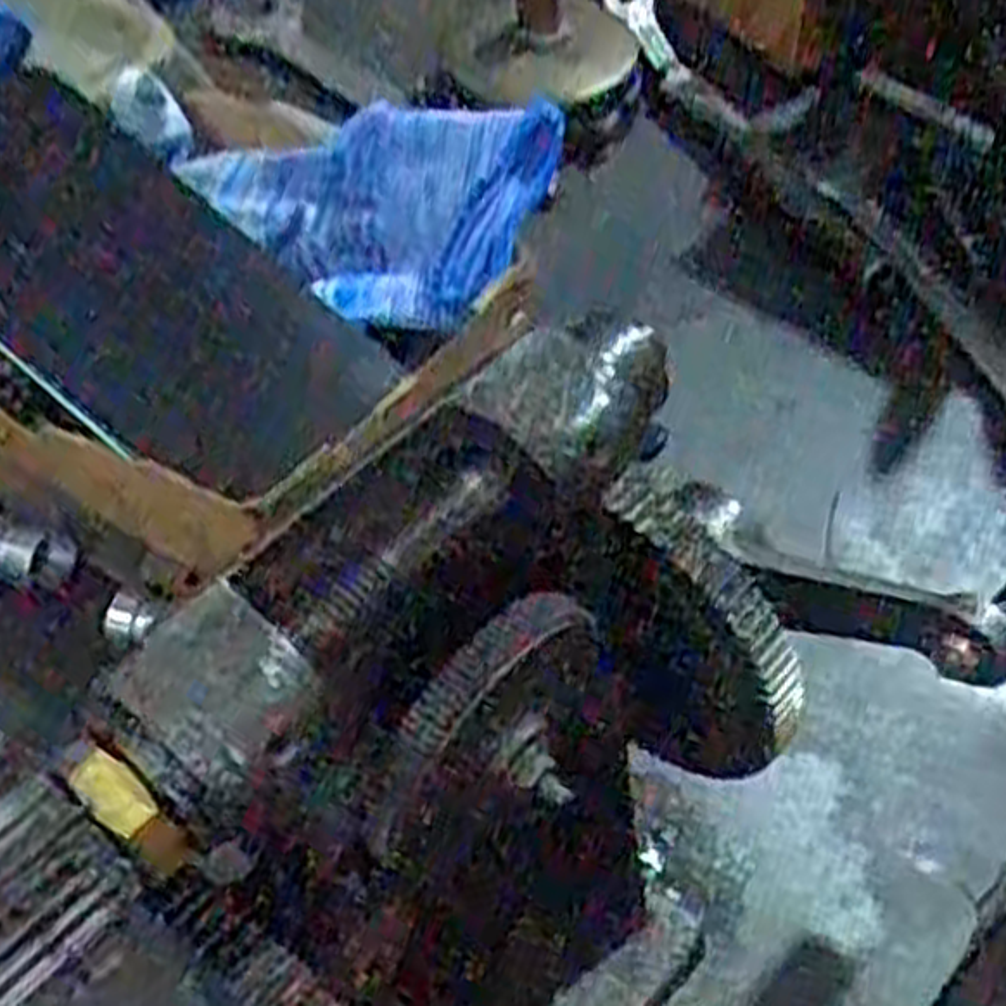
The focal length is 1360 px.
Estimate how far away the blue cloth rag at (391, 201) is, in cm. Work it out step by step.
Edges: (170, 169), (559, 169)
Physical span ≈ 11.9 cm
Span in pixels = 559 - 170 = 389 px
Distance from the camera = focal length · physical span / span in pixels = 1360 · 11.9 / 389 = 41.6 cm
